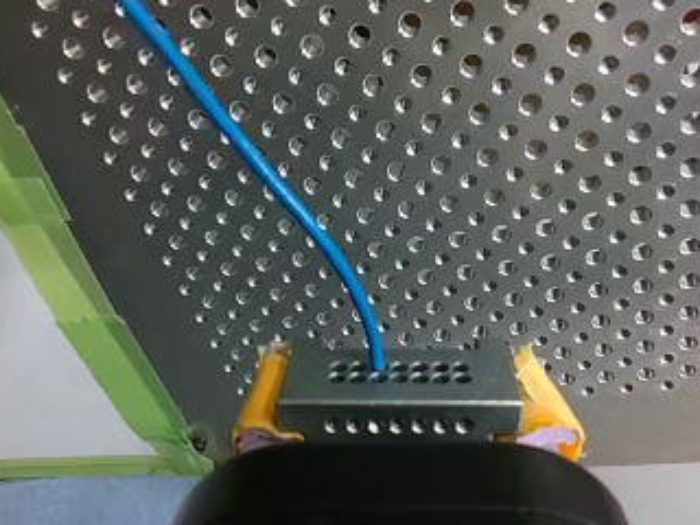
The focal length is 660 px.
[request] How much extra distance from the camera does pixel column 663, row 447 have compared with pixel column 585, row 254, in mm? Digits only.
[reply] 70
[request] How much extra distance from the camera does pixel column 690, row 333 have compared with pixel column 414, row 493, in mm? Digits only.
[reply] 238
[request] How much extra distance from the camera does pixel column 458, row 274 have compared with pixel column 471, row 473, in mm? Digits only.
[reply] 239
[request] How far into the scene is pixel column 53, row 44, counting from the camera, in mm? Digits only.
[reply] 286
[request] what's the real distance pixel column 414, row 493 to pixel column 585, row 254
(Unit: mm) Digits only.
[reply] 246
